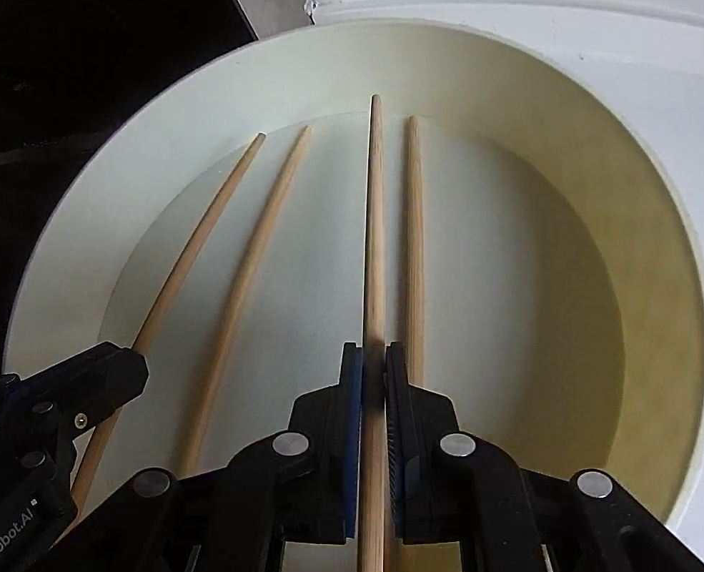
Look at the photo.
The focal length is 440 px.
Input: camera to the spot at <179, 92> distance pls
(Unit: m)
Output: 0.207
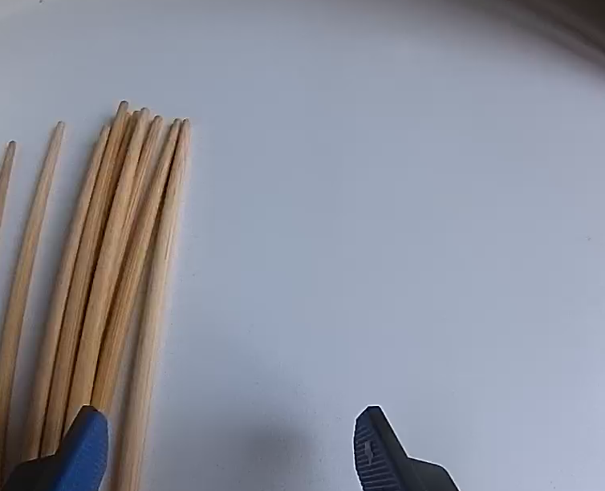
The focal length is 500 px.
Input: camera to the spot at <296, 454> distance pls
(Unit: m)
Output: 0.138
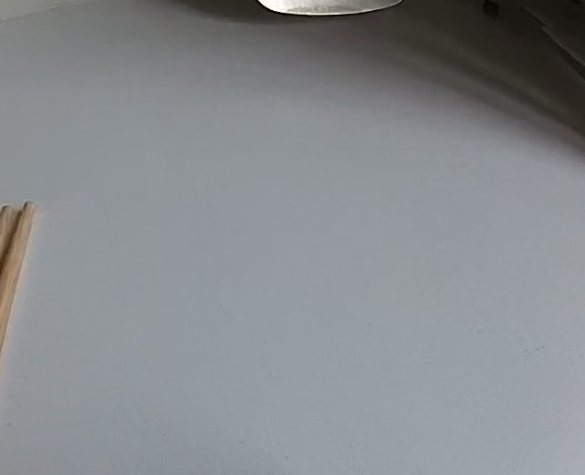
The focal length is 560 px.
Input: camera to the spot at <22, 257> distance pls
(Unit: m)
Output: 0.170
